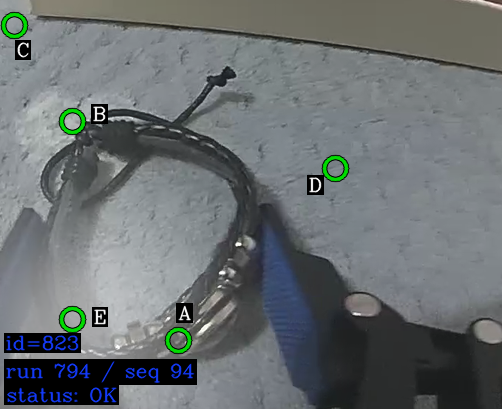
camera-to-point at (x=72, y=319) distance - 105 millimeters
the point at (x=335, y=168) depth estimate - 141 millimeters
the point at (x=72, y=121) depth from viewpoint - 130 millimeters
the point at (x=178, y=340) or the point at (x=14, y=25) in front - the point at (x=178, y=340)
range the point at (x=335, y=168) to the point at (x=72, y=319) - 87 millimeters
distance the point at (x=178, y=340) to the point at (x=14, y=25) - 126 millimeters
